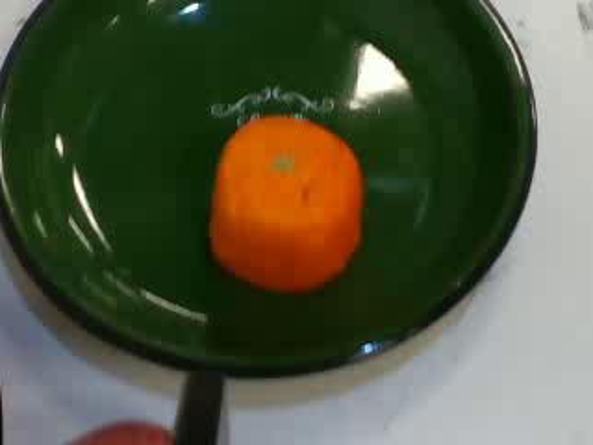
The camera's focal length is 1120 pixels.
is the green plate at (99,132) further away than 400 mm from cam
yes

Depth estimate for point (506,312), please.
449 mm

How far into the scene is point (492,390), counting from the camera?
435 mm

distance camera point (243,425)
429 mm

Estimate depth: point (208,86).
497 mm

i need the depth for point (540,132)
488 mm

